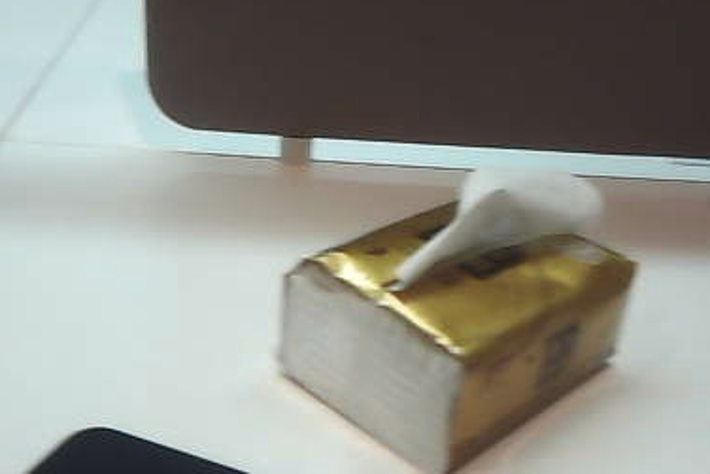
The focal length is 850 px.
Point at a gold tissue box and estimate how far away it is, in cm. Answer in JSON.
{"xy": [444, 361], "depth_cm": 31.4}
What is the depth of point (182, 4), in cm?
53.5
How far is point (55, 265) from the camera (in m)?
0.451
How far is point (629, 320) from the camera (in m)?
0.465
